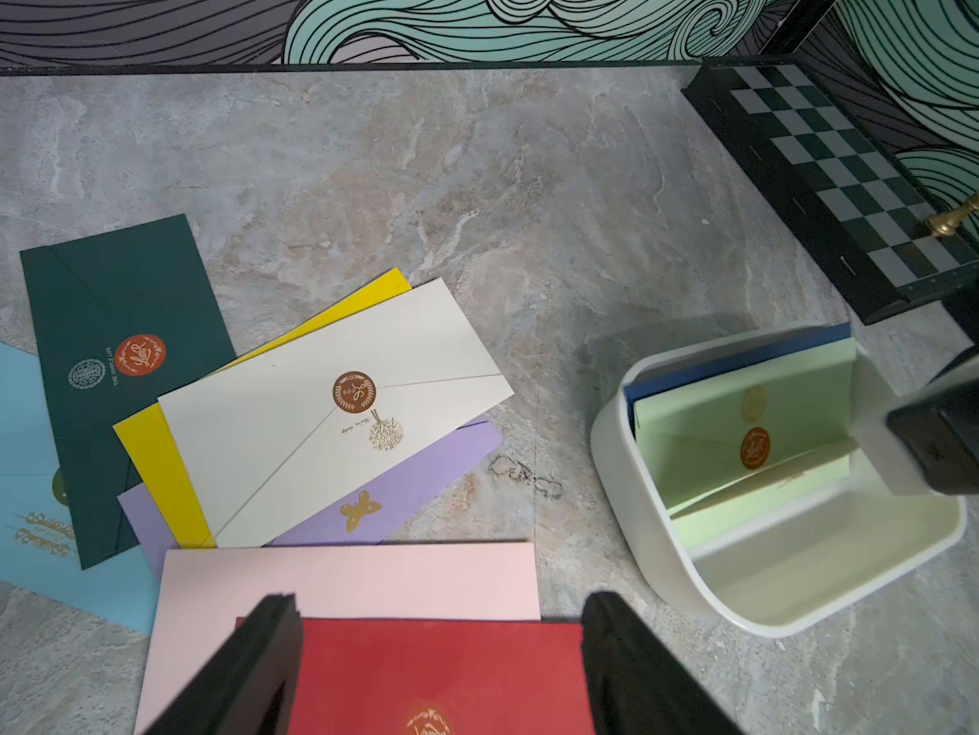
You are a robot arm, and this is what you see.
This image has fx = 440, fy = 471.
### Is the dark green envelope located at <127, 316>'s pixel column index in the image lower than the cream envelope located at <288, 428>'s?
yes

### In a coordinate system for this image where y increases upward, would the cream envelope located at <288, 428> get a higher y value than the dark green envelope located at <127, 316>?
no

### If this photo were rotated 180 degrees, which side of the cream envelope located at <288, 428> would the dark green envelope located at <127, 316> be on: left or right?
right

### Which direction, right or left, would a camera pan that heads toward the yellow envelope located at <144, 431>?
left

